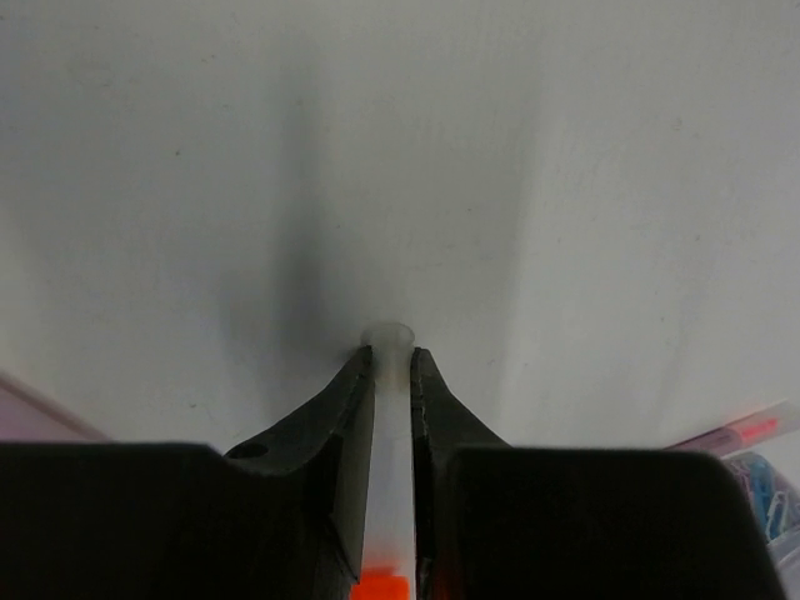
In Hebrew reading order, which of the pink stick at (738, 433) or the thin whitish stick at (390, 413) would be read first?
the pink stick
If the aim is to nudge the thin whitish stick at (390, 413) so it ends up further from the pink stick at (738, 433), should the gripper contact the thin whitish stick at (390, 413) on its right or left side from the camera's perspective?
right
